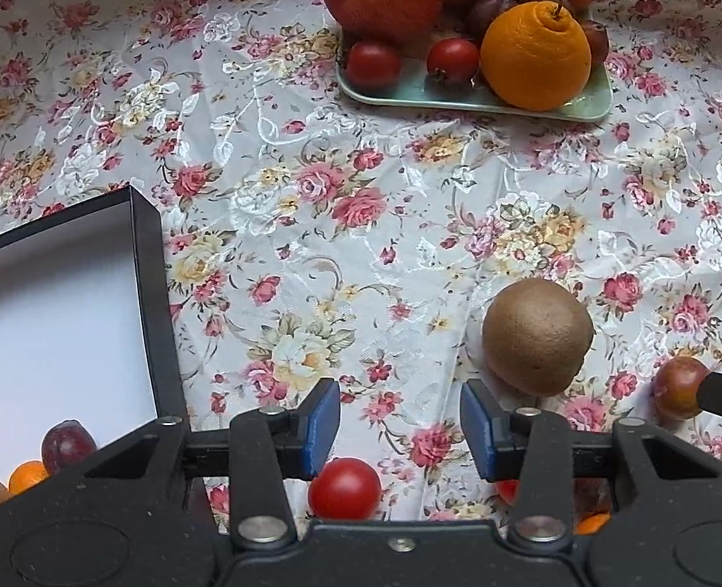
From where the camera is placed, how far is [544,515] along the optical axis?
6.2 cm

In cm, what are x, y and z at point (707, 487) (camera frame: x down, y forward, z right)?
(3.3, 5.8, 5.6)

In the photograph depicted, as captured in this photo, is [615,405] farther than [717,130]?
No

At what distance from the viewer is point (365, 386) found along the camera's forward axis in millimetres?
236

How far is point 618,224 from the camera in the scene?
25.2 centimetres

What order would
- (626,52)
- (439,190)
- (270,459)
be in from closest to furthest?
(270,459), (439,190), (626,52)

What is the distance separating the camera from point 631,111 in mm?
273

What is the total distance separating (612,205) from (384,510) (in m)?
0.218

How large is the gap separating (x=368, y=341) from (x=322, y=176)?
99mm

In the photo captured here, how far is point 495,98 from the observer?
0.900ft

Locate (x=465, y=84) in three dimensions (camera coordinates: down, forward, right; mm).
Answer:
(-134, 278, 65)

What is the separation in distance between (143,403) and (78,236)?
10.5 cm

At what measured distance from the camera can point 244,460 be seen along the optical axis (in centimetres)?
8.2

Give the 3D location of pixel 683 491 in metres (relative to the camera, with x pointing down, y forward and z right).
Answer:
(0.033, 0.059, 0.051)

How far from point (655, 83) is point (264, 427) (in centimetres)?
35.5

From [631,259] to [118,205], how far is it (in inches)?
11.53

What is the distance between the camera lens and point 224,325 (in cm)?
24.8

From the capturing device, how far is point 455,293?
246 millimetres

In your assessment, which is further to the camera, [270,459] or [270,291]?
[270,291]

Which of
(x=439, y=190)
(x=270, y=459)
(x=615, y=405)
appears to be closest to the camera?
(x=270, y=459)

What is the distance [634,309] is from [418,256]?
128mm

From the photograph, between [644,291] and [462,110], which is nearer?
[644,291]

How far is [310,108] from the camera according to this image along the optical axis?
281 millimetres
